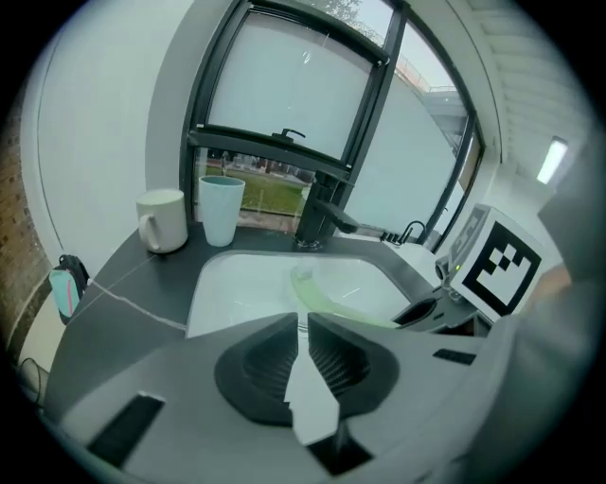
closer one? the surface at (418, 131) / the surface at (391, 240)
(1) the surface at (418, 131) (2) the surface at (391, 240)
Answer: 1
Let me know the depth of the surface at (367, 186).
(1) 109.7 cm (2) 187.0 cm
Answer: 1
How far does the camera sit from the surface at (293, 145)?
(1) 31.4 cm (2) 14.8 cm (3) 141.8 cm (4) 66.7 cm
Answer: 4
